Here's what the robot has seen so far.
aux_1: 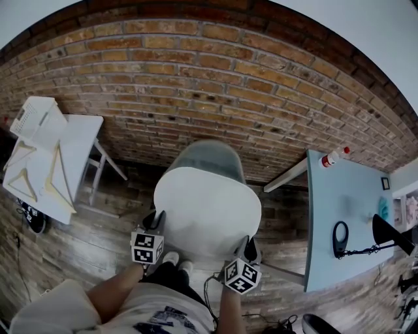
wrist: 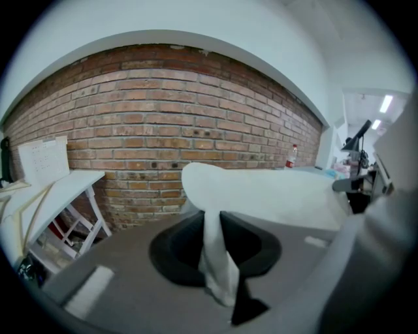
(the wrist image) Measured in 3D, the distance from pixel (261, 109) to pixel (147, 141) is 703 mm.
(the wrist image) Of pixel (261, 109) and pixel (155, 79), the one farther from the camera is pixel (261, 109).
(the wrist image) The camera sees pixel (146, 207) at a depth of 517 mm.
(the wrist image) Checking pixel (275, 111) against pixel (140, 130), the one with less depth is pixel (140, 130).
